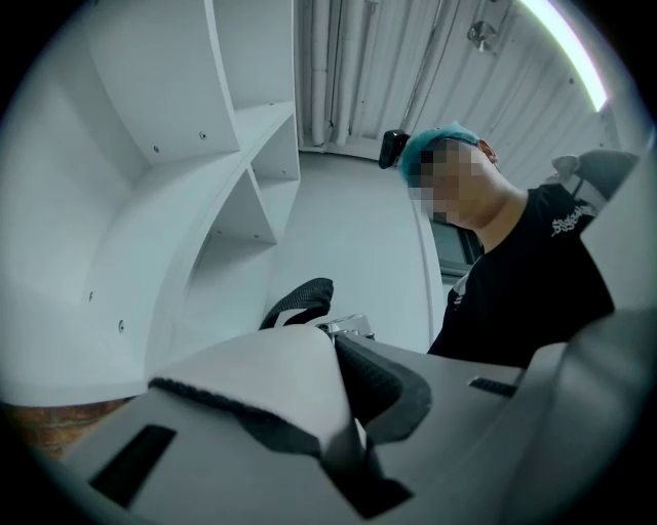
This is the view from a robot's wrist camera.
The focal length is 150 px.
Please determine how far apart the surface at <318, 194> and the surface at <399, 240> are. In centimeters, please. 62.7 centimeters.
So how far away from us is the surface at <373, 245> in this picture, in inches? 35.0 inches.
